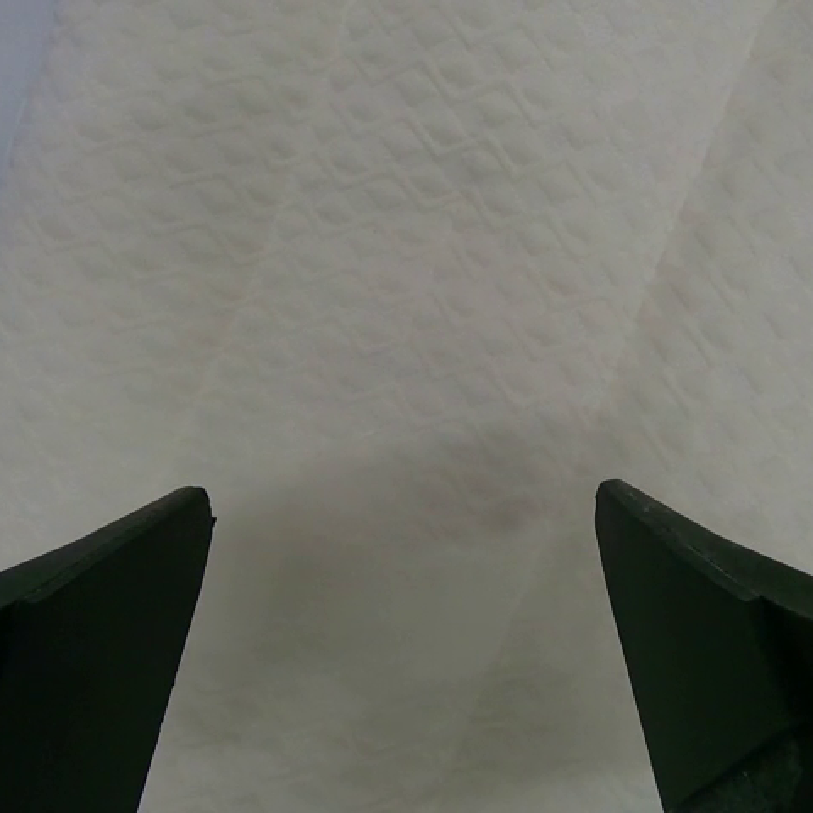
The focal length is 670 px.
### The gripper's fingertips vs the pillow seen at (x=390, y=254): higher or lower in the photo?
lower

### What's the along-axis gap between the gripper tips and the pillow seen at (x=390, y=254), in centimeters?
8.9cm

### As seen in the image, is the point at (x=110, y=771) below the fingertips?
yes

